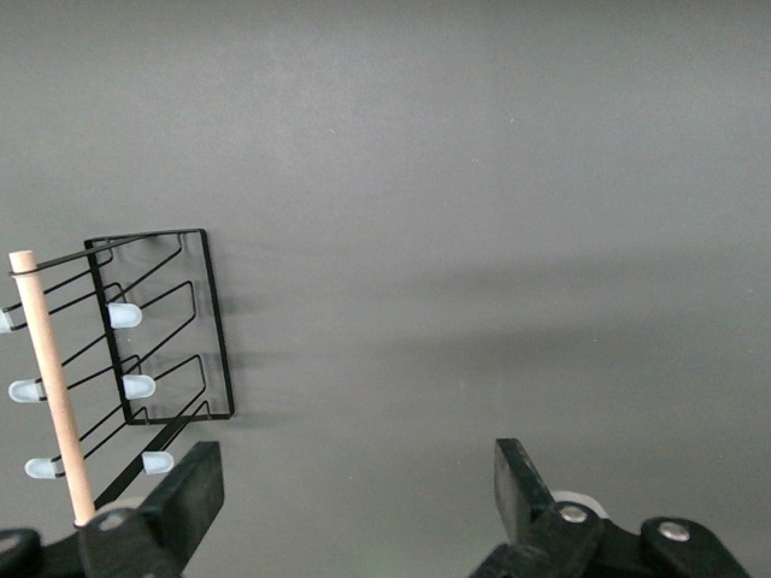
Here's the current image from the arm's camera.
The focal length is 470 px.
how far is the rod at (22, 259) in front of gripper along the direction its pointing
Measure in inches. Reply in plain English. That'd be 7 inches.
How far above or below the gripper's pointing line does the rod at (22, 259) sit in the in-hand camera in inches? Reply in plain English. It's 3 inches up.
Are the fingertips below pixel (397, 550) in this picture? No.
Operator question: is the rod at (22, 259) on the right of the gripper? no
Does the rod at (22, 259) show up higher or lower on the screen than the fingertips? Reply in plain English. In the camera image, the rod at (22, 259) appears higher than the fingertips.
